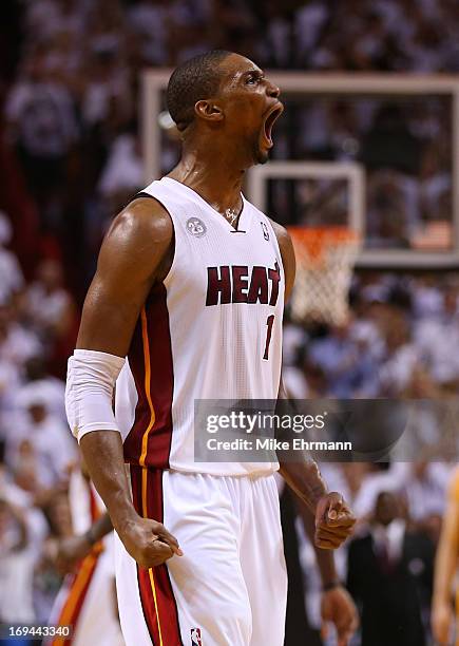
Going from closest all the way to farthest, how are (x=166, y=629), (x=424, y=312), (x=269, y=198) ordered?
(x=166, y=629)
(x=269, y=198)
(x=424, y=312)

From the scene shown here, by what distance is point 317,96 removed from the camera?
18.8 metres

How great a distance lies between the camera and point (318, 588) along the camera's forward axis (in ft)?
57.6

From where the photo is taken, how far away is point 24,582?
54.7 feet

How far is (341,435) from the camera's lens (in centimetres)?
842

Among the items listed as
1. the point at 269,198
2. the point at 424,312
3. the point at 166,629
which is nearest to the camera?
the point at 166,629

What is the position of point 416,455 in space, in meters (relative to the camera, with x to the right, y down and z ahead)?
(0.69, 0.49, 9.68)

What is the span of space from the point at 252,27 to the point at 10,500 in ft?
32.2

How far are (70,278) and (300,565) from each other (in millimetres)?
16754

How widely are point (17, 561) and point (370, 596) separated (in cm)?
350

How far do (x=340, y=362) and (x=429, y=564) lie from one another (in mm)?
7226

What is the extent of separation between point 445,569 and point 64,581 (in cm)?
255

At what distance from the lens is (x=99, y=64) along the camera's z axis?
28.7 m

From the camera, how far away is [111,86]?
28.6 m

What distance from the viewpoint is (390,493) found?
1619 cm

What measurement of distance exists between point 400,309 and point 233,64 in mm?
17568

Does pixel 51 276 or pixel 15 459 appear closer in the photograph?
pixel 15 459

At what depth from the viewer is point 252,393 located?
726 cm

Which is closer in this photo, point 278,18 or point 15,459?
point 15,459

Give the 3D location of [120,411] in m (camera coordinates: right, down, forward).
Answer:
(-0.30, 0.25, 7.30)

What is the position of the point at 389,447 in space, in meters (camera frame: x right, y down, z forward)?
(0.53, 0.41, 8.75)

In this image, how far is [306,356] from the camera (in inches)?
933
